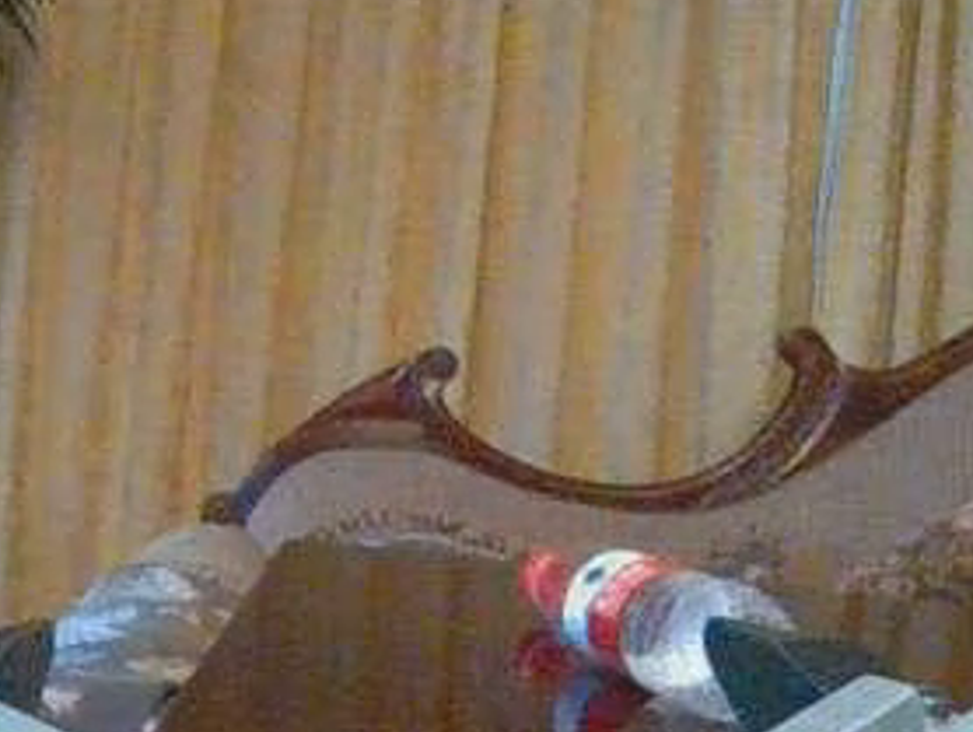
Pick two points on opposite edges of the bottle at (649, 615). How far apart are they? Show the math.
True size: about 5.9 cm
Opposite edges: (629, 673), (669, 561)
Size in the image = sqrt((669 - 629)^2 + (673 - 561)^2) = 119 px
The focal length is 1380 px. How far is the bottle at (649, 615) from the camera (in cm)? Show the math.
Distance = focal length * true size / size in the image = 1380 * 5.9 / 119 = 68.4 cm
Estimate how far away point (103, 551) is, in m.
2.681
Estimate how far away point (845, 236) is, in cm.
254.6
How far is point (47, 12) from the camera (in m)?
2.666
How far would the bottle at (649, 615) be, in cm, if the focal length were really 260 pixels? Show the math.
Distance = focal length * true size / size in the image = 260 * 5.9 / 119 = 12.9 cm
